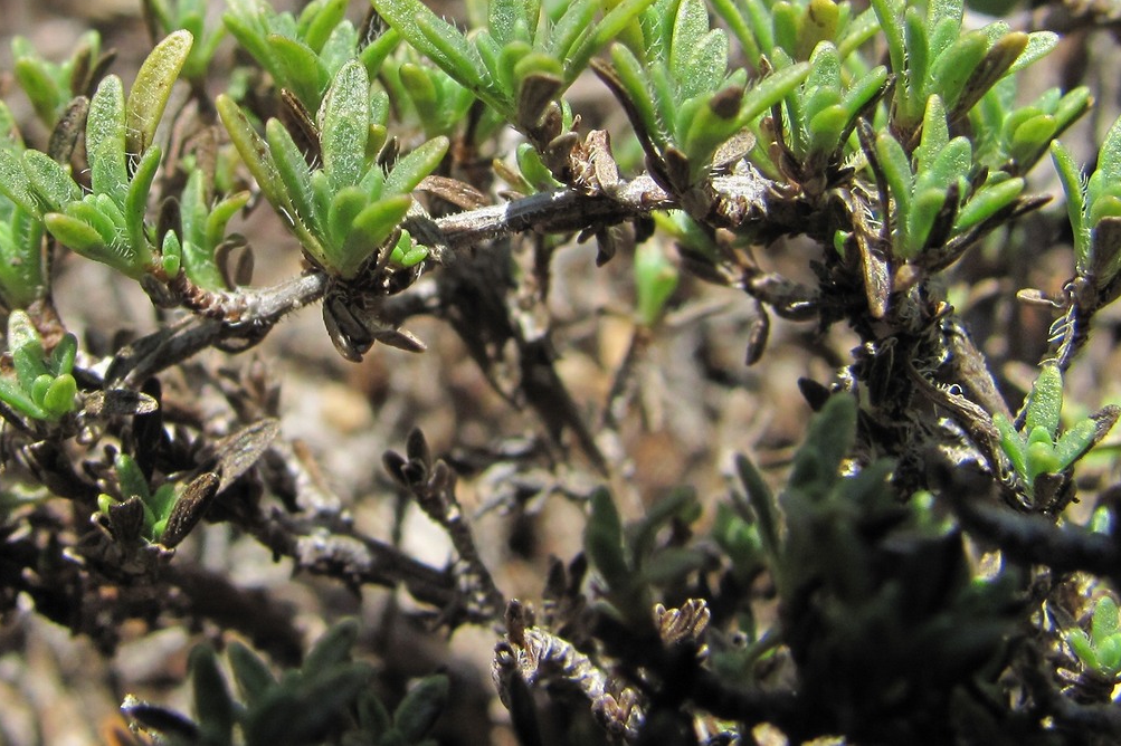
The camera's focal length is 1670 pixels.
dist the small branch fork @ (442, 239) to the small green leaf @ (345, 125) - 0.4 inches
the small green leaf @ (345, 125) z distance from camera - 3.6 inches
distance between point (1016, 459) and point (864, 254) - 0.6 inches
